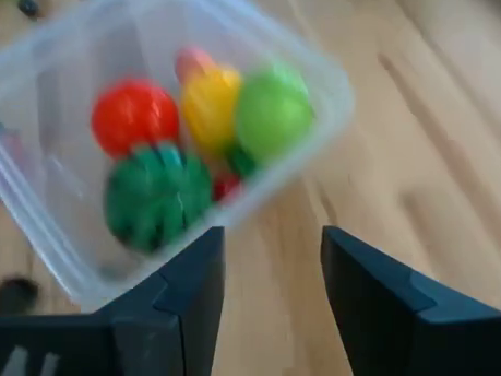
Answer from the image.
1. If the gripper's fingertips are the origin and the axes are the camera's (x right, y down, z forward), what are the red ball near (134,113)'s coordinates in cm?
-7.7, -6.0, 10.6
